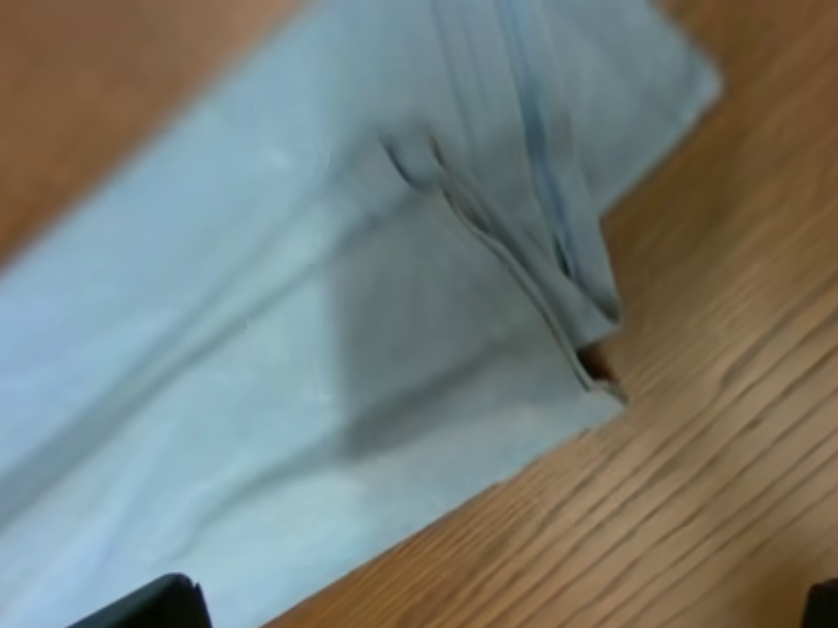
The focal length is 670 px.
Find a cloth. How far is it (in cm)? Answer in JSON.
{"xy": [258, 367], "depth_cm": 21.2}
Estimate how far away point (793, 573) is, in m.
0.248
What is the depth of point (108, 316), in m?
0.205
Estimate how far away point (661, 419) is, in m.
0.221
